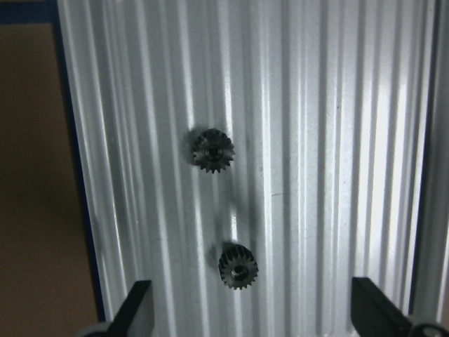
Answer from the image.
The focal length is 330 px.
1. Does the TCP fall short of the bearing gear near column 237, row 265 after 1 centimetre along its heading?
Yes
